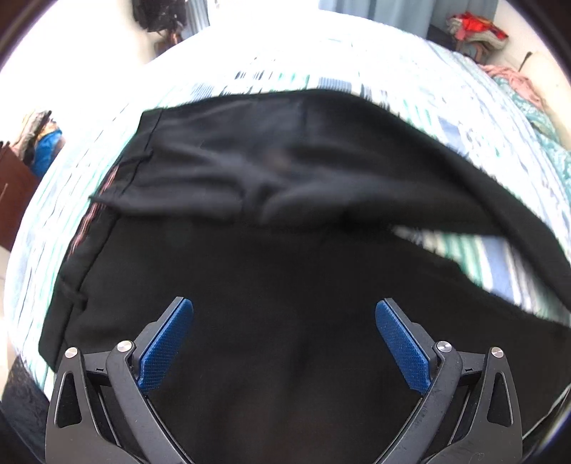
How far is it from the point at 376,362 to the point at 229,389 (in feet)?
0.28

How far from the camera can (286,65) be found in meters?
0.30

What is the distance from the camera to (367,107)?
20.4cm

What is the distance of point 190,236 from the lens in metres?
0.14

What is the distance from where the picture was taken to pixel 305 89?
0.25 m

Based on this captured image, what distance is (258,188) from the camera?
0.15 m

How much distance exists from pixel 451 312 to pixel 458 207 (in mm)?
104

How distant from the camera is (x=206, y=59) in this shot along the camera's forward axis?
1.111 feet

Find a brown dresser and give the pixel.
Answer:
(14, 199)

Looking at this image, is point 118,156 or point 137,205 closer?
point 137,205

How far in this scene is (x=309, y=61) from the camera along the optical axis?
31.8 cm

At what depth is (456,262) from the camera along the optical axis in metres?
0.15

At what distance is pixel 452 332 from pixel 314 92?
0.978ft

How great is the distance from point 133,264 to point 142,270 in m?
0.01

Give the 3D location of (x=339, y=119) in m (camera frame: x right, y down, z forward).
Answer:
(0.062, -0.128, 0.213)

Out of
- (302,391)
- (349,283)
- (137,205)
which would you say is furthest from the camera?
(137,205)

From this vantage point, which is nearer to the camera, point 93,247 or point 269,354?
point 269,354

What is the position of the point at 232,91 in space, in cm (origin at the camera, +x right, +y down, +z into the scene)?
(-7.2, -20.5, 26.0)
